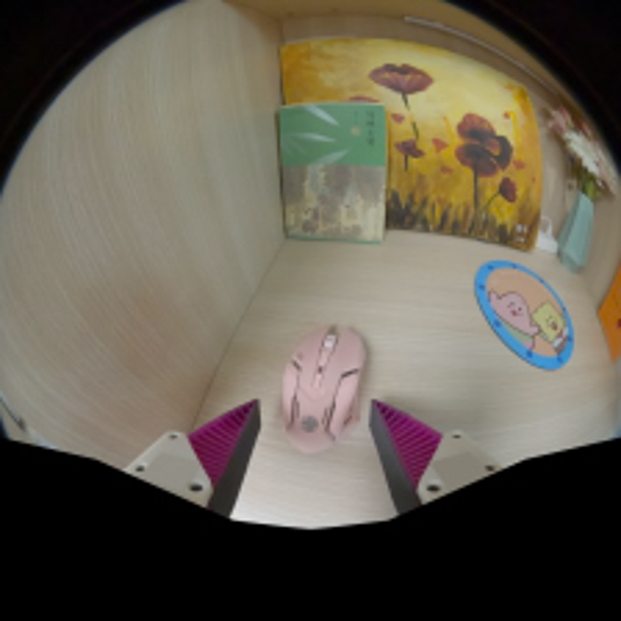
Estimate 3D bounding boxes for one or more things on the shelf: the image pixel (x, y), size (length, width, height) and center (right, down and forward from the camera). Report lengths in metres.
pink computer mouse: [322, 375], [0.116, 0.062, 0.039], [0.012, 0.066, 0.202] m

